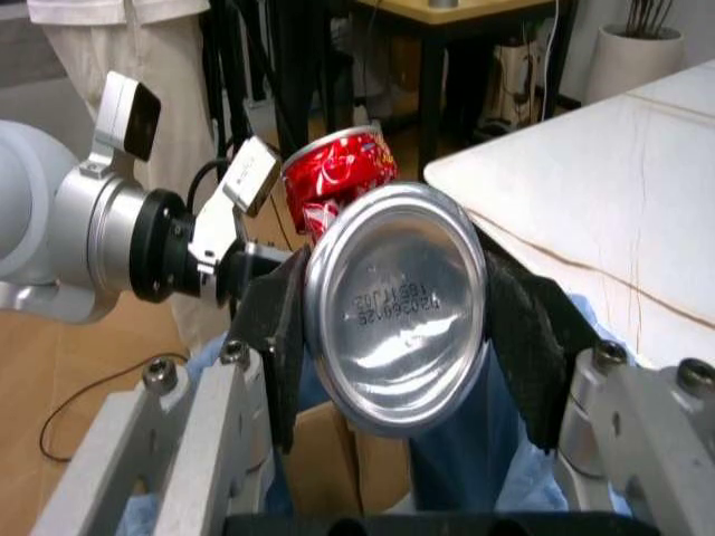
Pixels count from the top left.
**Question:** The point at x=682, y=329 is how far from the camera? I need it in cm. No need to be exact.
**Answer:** That's 26 centimeters.

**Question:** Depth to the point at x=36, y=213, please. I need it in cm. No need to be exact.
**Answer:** 25 centimeters or so.

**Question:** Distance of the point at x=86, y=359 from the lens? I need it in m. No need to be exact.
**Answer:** It's about 1.25 meters away.

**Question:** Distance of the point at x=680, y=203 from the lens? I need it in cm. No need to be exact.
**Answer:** Roughly 36 centimeters from the viewpoint.

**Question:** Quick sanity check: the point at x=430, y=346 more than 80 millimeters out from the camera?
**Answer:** yep

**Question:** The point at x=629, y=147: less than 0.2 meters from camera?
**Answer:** nope

